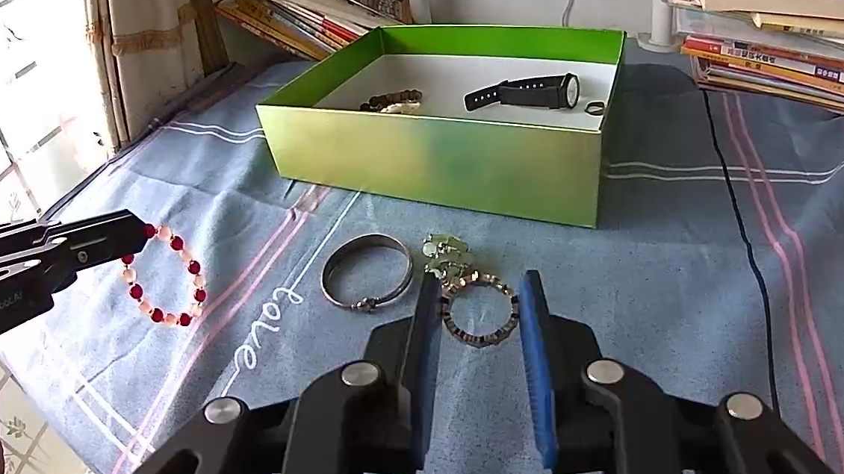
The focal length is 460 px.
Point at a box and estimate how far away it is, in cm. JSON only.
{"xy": [512, 160], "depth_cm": 28.7}
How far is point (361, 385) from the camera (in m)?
0.073
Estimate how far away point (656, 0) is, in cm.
55.1
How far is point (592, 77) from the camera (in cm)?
43.7
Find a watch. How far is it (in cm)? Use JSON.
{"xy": [550, 89], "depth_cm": 42.7}
